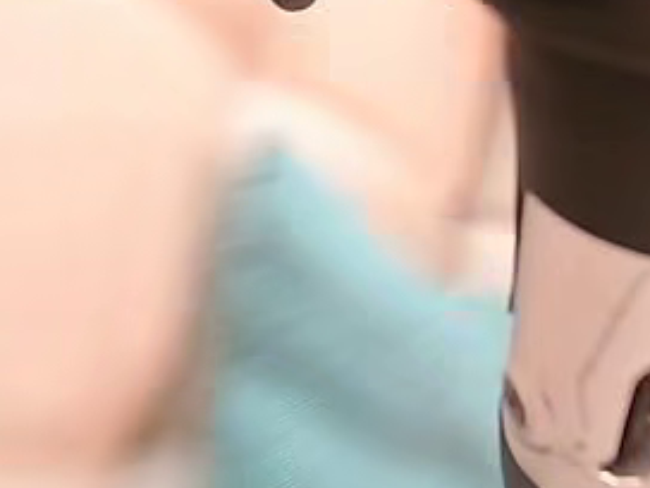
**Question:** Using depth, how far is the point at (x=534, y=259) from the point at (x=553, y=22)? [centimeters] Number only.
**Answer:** 2.7

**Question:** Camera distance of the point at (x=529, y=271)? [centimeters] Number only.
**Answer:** 7.9

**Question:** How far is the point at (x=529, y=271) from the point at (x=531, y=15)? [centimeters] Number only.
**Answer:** 3.0

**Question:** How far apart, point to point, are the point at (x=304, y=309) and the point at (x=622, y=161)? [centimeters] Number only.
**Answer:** 24.0

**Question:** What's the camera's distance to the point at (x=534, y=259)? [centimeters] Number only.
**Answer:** 7.6

